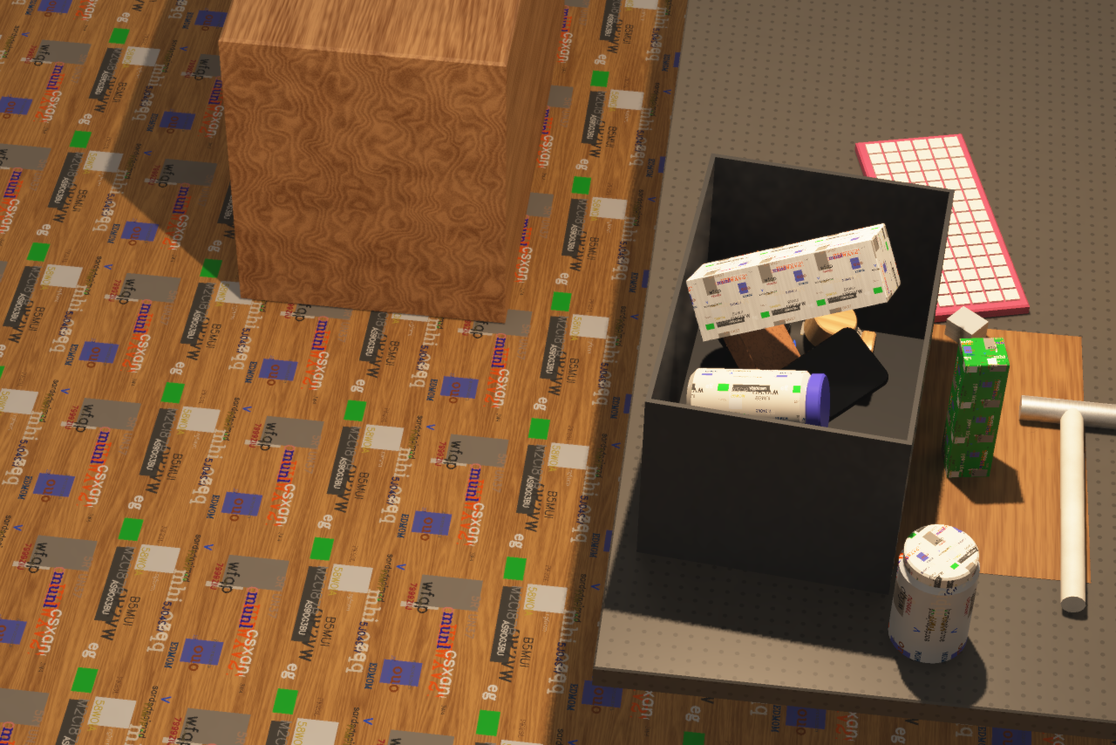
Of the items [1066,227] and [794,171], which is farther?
[1066,227]

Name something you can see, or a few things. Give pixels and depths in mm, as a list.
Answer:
- block (965, 325): 3060 mm
- jar (934, 593): 2673 mm

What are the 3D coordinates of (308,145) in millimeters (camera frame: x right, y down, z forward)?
(-356, -324, 3965)

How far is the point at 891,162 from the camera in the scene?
10.714 feet

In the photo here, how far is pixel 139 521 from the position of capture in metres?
3.878

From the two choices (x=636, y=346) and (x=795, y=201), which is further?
(x=636, y=346)

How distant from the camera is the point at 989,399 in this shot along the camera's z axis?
2.849 metres

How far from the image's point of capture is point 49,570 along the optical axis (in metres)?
3.811

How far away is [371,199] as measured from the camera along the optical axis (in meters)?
4.023

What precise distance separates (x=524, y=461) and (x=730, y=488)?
1237 mm

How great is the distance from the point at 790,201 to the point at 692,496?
38.4 cm

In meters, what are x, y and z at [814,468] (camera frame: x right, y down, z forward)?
(0.250, 0.093, 2.709)

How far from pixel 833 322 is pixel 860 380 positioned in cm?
11.4

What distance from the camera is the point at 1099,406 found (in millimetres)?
2972

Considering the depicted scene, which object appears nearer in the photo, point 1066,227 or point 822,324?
point 822,324

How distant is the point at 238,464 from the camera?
3958 millimetres

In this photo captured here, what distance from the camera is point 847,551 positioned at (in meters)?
2.783

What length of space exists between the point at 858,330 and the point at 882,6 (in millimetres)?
669
